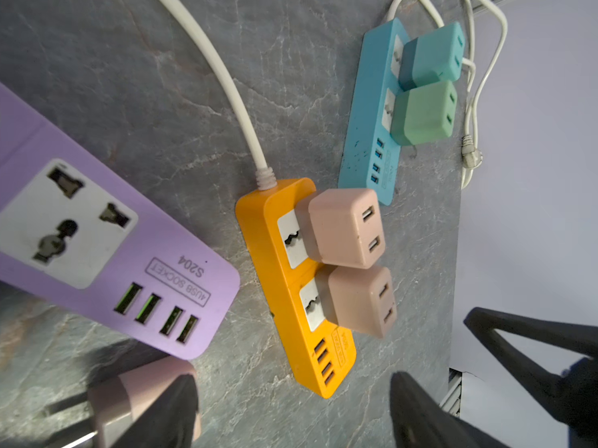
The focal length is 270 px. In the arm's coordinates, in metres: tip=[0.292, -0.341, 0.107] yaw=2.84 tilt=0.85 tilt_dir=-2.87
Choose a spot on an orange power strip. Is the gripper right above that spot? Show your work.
Orange power strip: at (321, 351)
Going straight down, the gripper lands at: (202, 338)
Error right in the picture: about 0.094 m
Error up in the picture: about -0.036 m
Picture right, in the arm's axes = (cos(yaw), sin(yaw)) = (cos(2.84), sin(2.84)) = (-0.955, 0.297)
Picture up, in the arm's axes = (-sin(yaw), cos(yaw)) = (-0.297, -0.955)
Move = error right * picture right + error up * picture up = 0.094 * (-0.955, 0.297) + (-0.036) * (-0.297, -0.955) = (-0.079, 0.062) m
Target = tip + move = (0.292, -0.341) + (-0.079, 0.062) = (0.213, -0.279) m
Distance to move = sqrt((-0.079)^2 + 0.062^2) = 0.100 m
Lined up (within 0.02 m)? 0.100 >= 0.02, so no
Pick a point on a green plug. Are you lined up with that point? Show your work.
Green plug: at (425, 105)
Going straight down, the gripper lands at: (202, 338)
Error right in the picture: about 0.185 m
Error up in the picture: about 0.148 m
Picture right, in the arm's axes = (cos(yaw), sin(yaw)) = (cos(2.84), sin(2.84)) = (-0.955, 0.297)
Picture up, in the arm's axes = (-sin(yaw), cos(yaw)) = (-0.297, -0.955)
Move = error right * picture right + error up * picture up = 0.185 * (-0.955, 0.297) + 0.148 * (-0.297, -0.955) = (-0.221, -0.086) m
Target = tip + move = (0.292, -0.341) + (-0.221, -0.086) = (0.071, -0.427) m
Distance to move = sqrt((-0.221)^2 + (-0.086)^2) = 0.237 m
Lined up (within 0.02 m)? 0.237 >= 0.02, so no
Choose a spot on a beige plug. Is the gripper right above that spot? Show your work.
Beige plug: at (356, 294)
Going straight down, the gripper lands at: (202, 338)
Error right in the picture: about 0.084 m
Error up in the picture: about 0.013 m
Picture right, in the arm's axes = (cos(yaw), sin(yaw)) = (cos(2.84), sin(2.84)) = (-0.955, 0.297)
Picture up, in the arm's axes = (-sin(yaw), cos(yaw)) = (-0.297, -0.955)
Move = error right * picture right + error up * picture up = 0.084 * (-0.955, 0.297) + 0.013 * (-0.297, -0.955) = (-0.084, 0.013) m
Target = tip + move = (0.292, -0.341) + (-0.084, 0.013) = (0.208, -0.328) m
Distance to move = sqrt((-0.084)^2 + 0.013^2) = 0.085 m
Lined up (within 0.02 m)? 0.085 >= 0.02, so no
